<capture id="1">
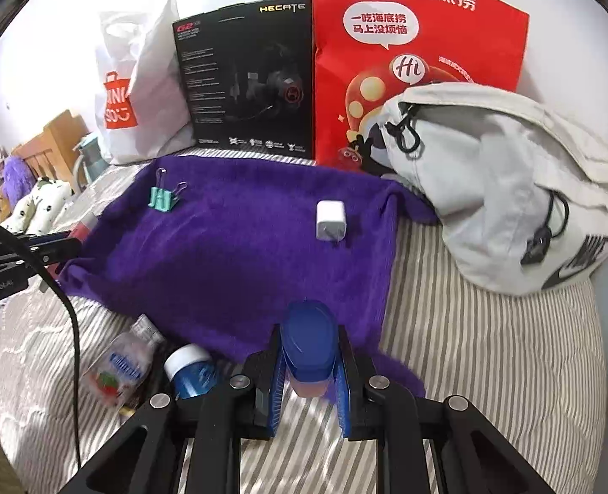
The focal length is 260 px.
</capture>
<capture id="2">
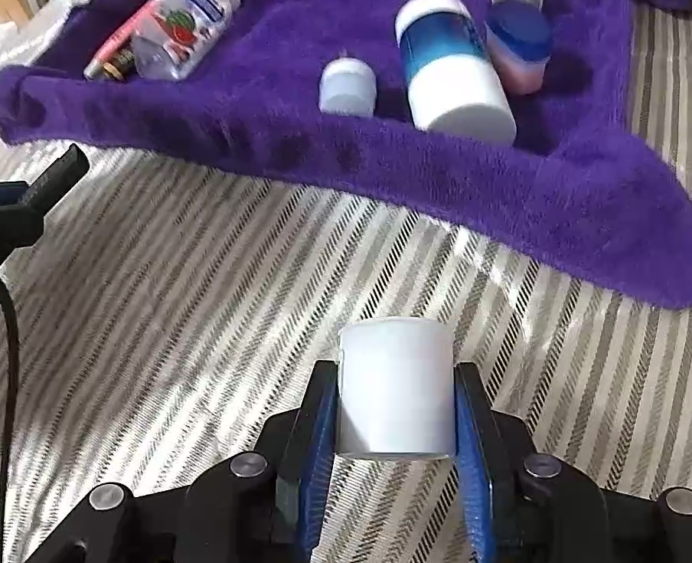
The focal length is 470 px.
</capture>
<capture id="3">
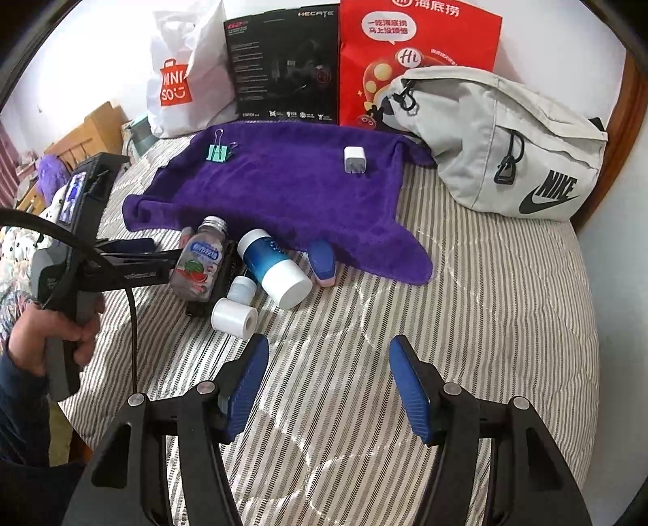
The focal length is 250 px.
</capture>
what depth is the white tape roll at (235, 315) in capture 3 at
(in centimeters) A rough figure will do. About 19cm.
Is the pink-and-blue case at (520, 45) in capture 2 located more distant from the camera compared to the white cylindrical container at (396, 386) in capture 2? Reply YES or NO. YES
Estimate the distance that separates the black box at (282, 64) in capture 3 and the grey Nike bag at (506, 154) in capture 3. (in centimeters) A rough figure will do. About 37cm apart.
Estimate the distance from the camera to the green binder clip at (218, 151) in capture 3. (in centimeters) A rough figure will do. 33cm, roughly.
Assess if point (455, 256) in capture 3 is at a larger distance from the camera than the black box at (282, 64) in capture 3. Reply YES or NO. NO
